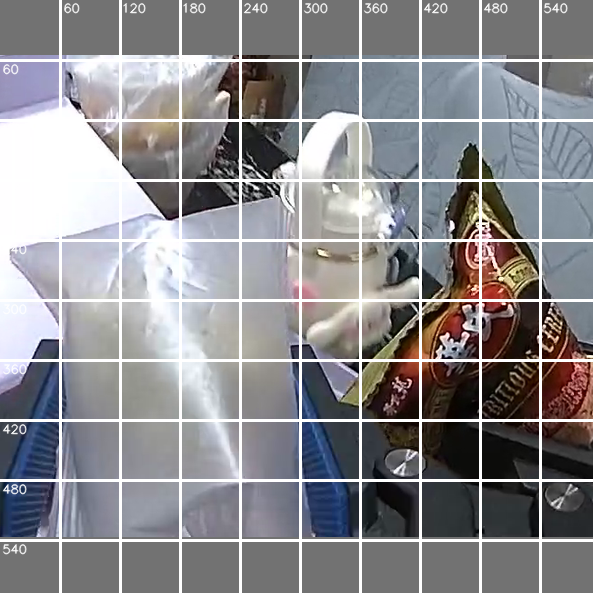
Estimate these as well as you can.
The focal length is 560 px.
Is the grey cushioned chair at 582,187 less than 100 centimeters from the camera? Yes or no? Yes.
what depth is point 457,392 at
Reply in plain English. In camera coordinates, point 457,392 has a depth of 12.9 centimeters.
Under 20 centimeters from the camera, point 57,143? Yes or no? No.
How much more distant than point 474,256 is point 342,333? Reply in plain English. The depth gap between point 474,256 and the farther point 342,333 is 24.9 centimeters.
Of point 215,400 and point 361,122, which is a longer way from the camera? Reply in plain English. Between point 215,400 and point 361,122, the object deeper in the scene is point 361,122.
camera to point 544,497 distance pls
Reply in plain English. Point 544,497 lies at roughly 7.9 centimeters from the camera.
